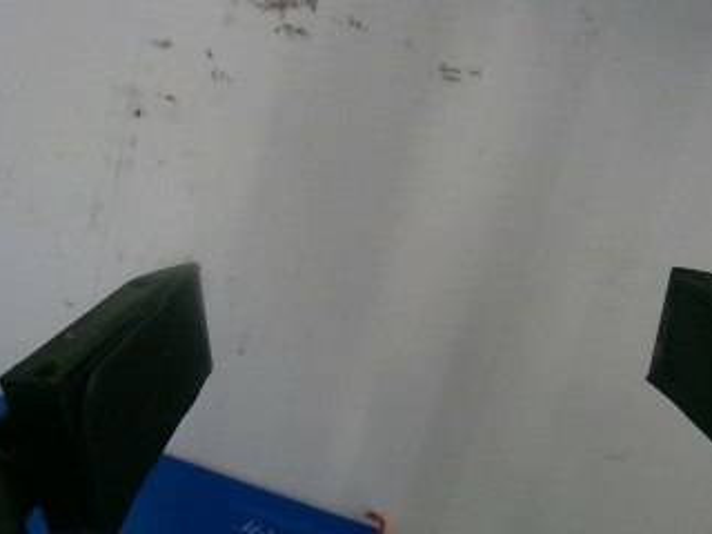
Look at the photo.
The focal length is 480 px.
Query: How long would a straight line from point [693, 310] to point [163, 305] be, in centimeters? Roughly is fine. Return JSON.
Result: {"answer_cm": 9}
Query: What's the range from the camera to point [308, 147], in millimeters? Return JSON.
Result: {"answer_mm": 203}
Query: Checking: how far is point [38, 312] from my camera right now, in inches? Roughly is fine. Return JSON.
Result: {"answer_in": 9}
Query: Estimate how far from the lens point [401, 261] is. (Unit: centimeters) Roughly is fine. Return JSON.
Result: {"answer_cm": 20}
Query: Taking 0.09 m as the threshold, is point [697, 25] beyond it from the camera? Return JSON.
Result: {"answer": true}
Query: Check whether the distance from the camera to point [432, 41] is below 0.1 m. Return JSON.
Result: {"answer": false}
